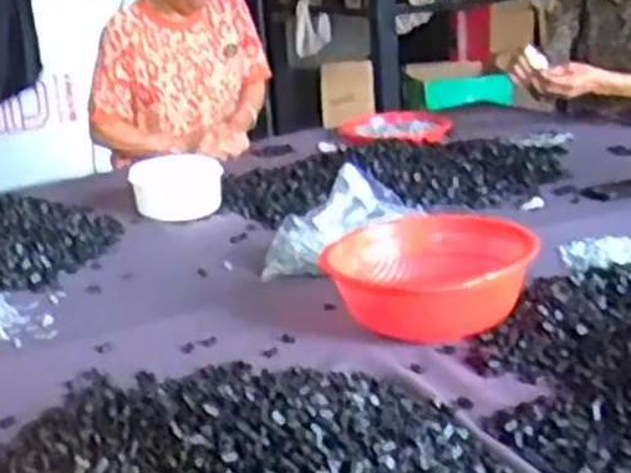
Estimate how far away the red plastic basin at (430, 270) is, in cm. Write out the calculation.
Opposite edges: (319, 257), (538, 255)
Physical size ≈ 25.1 cm
Size in pixels = √((538 − 319)² + (257 − 255)²) = 219 px
Focal length ≈ 930 px
Distance = focal length × physical size ÷ size in pixels = 930 × 25.1 ÷ 219 = 106.6 cm
